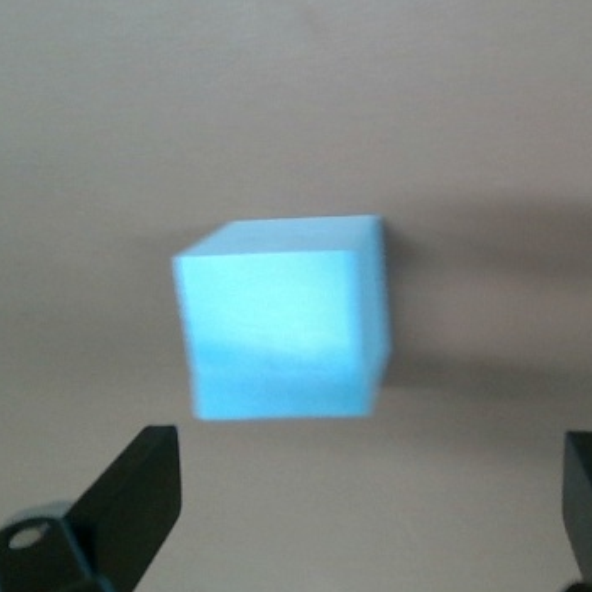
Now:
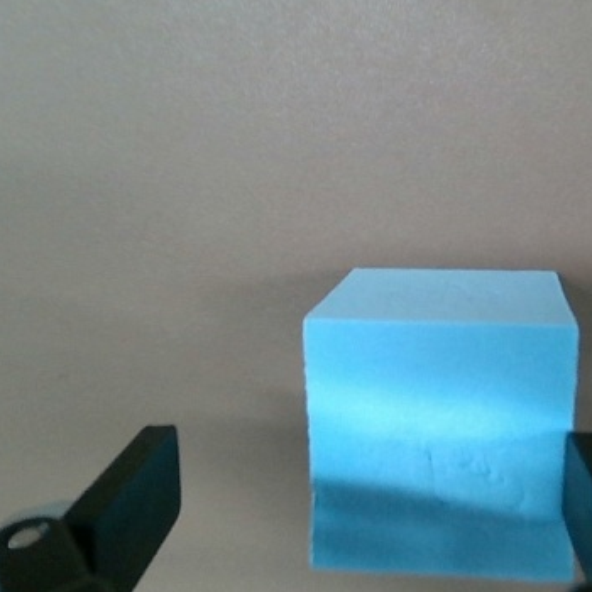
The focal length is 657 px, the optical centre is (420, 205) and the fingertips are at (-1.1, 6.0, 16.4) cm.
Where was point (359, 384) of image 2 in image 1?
[219, 301]
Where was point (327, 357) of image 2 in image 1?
[194, 284]
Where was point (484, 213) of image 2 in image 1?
[319, 175]
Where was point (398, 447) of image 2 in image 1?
[248, 339]
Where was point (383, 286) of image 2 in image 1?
[245, 233]
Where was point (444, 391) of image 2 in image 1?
[274, 301]
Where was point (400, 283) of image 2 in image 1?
[253, 230]
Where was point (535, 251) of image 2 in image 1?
[357, 200]
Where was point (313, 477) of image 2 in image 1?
[195, 363]
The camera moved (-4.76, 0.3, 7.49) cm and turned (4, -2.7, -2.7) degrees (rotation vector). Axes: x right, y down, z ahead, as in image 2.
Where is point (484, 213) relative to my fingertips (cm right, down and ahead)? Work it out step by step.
Match in image 1: (319, 175)
Lens distortion: small
Corrected for the turn = (319, 175) rotated by (-4, 2.7, 2.7) degrees = (351, 217)
Disparity in x = 351 - 484 = -133 px
Pixels from centre = 351 - 420 = -69 px
Depth = (focal length × move right - pixels from centre × move ahead) / disparity = (657 × (-4.76) - (-69) × 7.49) / (-133) = (-3127.32 - (-516.81)) / (-133) = -2610.51 / (-133) = 19.6 cm
Right of the camera = (x - centre x) × depth / focal length = (484 - 420) × 19.6 / 657 = 1.9 cm
Down from the camera = (y - centre y) × depth / focal length = (213 - 205) × 19.6 / 657 = 0.2 cm
Offset = (right, down, depth) - fingertips = (1.9, 0.2, 19.6) - (-1.1, 6.0, 16.4) = (3.0, -5.8, 3.2) cm
Between the fingers? no
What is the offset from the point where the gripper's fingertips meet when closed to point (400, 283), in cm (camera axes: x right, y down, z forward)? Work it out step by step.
Match in image 1: (253, 230)
Lens distortion: small
Corrected for the turn = (253, 230) rotated by (-4, 2.7, 2.7) degrees = (283, 268)
Disparity in x = 283 - 400 = -117 px
Pixels from centre = 283 - 420 = -137 px
Depth = (focal length × move right - pixels from centre × move ahead) / disparity = (657 × (-4.76) - (-137) × 7.49) / (-117) = (-3127.32 - (-1026.13)) / (-117) = -2101.19 / (-117) = 18.0 cm
Right of the camera = (x - centre x) × depth / focal length = (400 - 420) × 18.0 / 657 = -0.5 cm
Down from the camera = (y - centre y) × depth / focal length = (283 - 205) × 18.0 / 657 = 2.1 cm
Offset = (right, down, depth) - fingertips = (-0.5, 2.1, 18.0) - (-1.1, 6.0, 16.4) = (0.6, -3.9, 1.6) cm
Between the fingers? no
